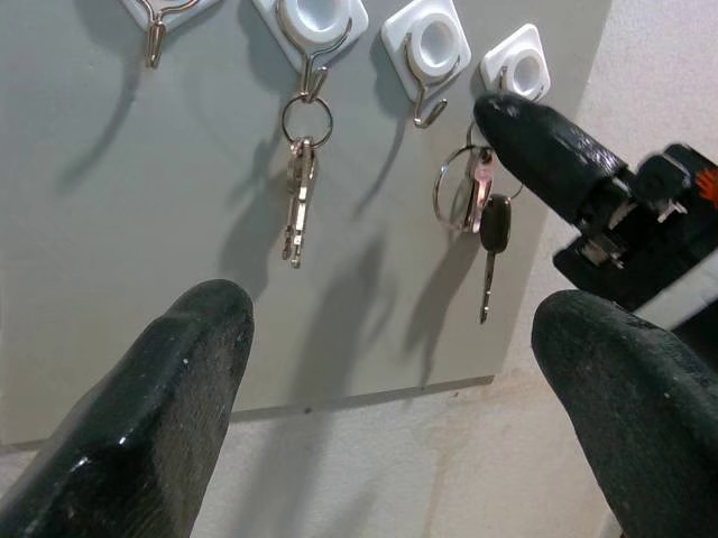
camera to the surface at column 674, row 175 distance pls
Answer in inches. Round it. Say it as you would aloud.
Six inches
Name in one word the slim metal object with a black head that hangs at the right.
Key
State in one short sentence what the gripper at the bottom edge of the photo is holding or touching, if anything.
The gripper at the bottom edge isn't holding anything.
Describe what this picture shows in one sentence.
Keys hang from metal hooks with white bases on a grey panel, with dark gripper fingers in the foreground and another black robotic gripper reaching in from the right.
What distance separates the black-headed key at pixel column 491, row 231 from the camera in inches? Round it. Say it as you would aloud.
Ten inches
